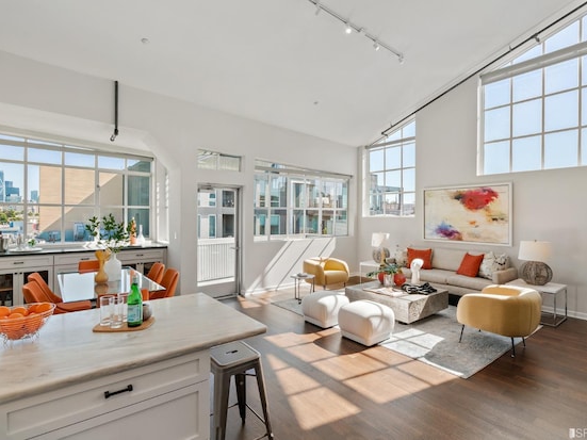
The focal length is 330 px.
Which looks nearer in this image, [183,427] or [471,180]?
[183,427]

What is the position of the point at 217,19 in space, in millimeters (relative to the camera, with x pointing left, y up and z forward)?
(853, 2251, 3643)

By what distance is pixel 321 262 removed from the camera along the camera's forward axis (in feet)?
20.3

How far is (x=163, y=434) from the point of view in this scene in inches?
59.5

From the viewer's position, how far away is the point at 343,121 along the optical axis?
6.66 m

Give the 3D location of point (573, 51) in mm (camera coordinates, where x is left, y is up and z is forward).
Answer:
(-4188, 2518, 4951)

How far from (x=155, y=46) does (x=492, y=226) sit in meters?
5.89

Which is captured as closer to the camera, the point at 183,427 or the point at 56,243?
the point at 183,427

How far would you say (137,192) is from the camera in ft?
20.3

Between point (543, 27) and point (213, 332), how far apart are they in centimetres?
653

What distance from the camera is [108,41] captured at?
367cm

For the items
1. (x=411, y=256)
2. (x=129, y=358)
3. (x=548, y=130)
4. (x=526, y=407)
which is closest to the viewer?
(x=129, y=358)

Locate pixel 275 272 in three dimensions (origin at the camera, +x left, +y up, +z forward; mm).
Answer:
(365, -1036, 6451)

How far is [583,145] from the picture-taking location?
16.1ft

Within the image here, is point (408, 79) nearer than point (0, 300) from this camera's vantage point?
No

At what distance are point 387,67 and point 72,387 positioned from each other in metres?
5.55

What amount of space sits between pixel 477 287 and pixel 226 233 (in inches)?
168

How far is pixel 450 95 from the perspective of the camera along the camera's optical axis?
6.34 m

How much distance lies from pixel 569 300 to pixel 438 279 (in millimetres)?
1803

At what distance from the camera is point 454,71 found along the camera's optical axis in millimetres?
5773

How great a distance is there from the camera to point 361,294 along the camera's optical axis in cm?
483

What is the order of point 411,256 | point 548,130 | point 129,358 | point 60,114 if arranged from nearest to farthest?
point 129,358 → point 60,114 → point 548,130 → point 411,256

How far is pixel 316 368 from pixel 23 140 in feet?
18.0
